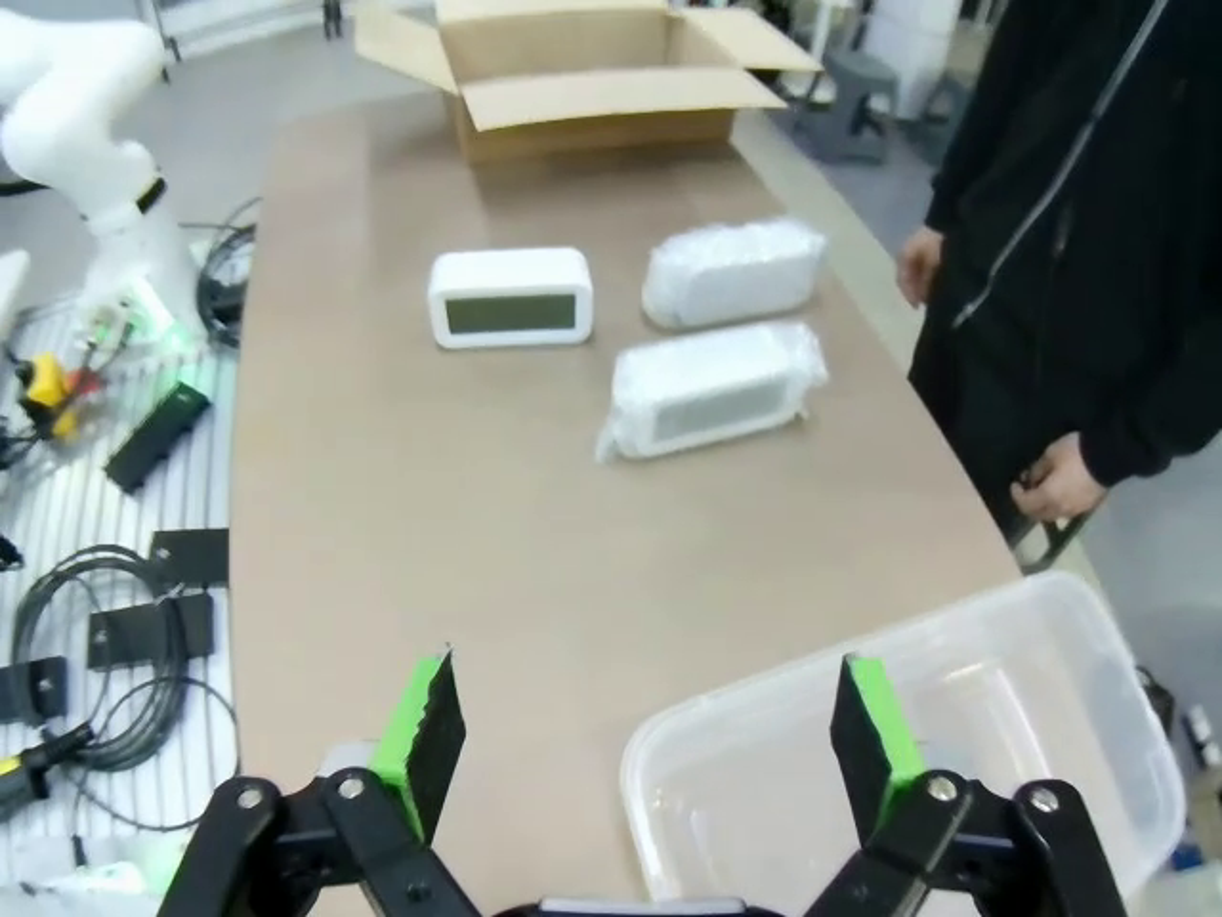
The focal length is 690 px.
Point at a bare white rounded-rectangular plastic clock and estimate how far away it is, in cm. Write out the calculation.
Pixel: (506, 297)
Edge pixels: (430, 301), (591, 295)
Apparent size = √((591 - 430)² + (301 - 295)²) = 161 px
Physical size ≈ 13.1 cm
Distance from the camera = focal length × physical size / apparent size = 690 × 13.1 / 161 = 56.1 cm
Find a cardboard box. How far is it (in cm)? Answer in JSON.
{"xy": [537, 48], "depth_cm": 88.0}
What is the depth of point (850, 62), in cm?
226.8
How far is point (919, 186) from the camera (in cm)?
245.6
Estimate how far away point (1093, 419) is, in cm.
60.8
